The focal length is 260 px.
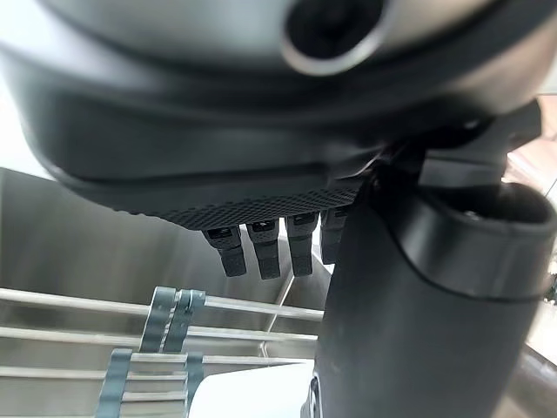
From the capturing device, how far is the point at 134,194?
62 millimetres

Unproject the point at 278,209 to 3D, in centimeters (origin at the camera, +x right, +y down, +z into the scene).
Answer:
(-0.4, -0.4, 8.6)

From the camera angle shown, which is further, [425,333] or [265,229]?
[265,229]

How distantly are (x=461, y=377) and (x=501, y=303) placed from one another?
1.7cm

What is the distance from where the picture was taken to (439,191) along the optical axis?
5.0 cm

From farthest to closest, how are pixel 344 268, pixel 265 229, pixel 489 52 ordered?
pixel 265 229
pixel 344 268
pixel 489 52

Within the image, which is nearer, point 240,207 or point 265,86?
point 265,86

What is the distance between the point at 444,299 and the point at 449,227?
0.044ft

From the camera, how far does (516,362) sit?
0.053 m

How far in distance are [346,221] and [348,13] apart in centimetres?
4.1

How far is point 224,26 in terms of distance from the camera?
3.8 centimetres

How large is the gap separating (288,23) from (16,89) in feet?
0.154

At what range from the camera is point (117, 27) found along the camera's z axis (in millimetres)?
37

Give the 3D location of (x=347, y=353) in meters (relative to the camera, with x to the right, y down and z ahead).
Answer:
(0.013, 0.031, 0.062)

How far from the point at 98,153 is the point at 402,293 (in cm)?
6.6

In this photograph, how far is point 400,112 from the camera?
49 millimetres

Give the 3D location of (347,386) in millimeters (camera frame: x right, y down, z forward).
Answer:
(13, 39, 63)

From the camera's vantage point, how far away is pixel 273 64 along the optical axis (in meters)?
0.043

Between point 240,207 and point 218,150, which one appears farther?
point 240,207

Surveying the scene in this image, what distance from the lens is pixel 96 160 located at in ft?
0.177

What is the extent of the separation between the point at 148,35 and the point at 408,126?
0.047 metres

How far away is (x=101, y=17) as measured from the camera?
37mm

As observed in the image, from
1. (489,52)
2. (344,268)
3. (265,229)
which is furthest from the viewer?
(265,229)
